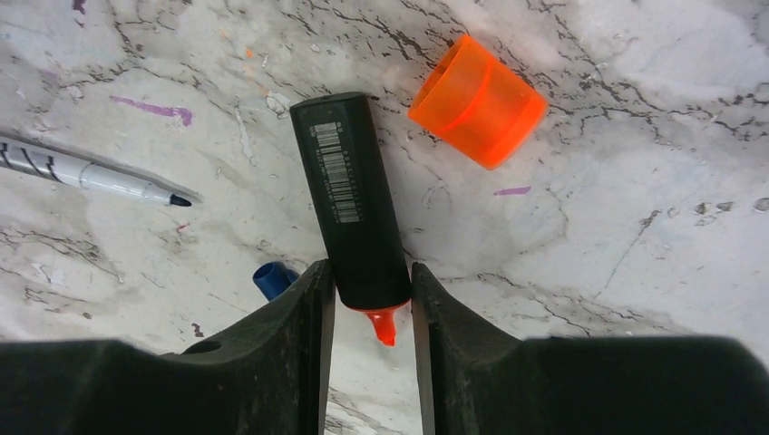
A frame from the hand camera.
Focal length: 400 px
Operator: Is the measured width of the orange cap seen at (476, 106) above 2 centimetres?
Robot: yes
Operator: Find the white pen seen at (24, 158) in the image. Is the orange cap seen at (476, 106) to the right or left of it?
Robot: right
